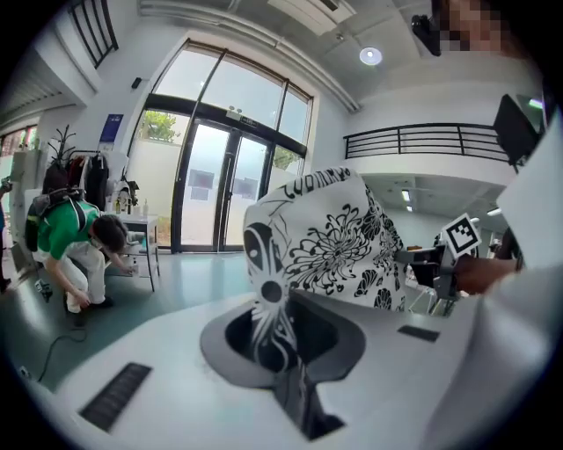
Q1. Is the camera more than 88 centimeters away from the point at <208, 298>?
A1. Yes

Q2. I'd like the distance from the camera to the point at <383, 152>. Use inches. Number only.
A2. 105.3

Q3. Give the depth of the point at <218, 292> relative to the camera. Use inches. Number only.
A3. 53.6

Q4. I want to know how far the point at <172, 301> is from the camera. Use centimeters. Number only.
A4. 99.3

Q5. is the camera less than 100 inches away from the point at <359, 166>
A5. No

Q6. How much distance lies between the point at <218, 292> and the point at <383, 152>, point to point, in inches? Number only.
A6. 177.3

